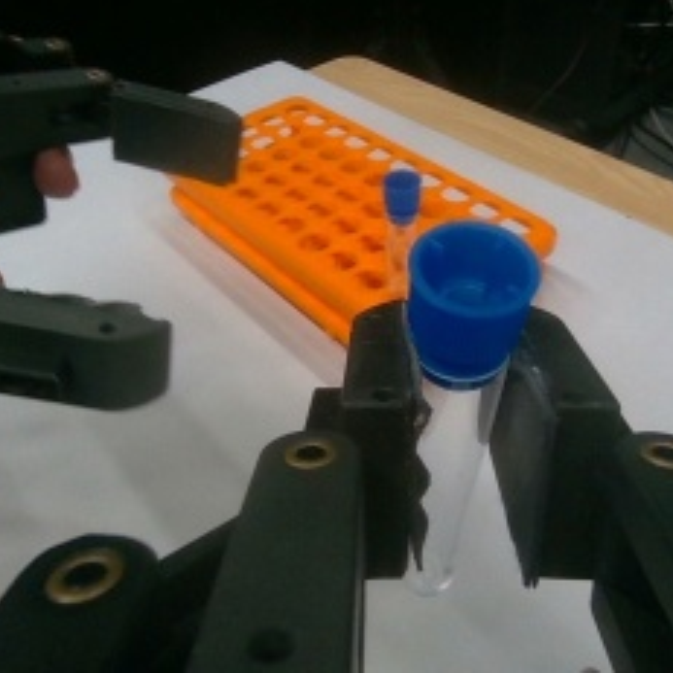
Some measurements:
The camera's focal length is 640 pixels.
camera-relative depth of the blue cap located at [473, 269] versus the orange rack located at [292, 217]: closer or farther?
Closer.

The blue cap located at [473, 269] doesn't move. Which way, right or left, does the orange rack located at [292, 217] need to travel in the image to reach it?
Right.

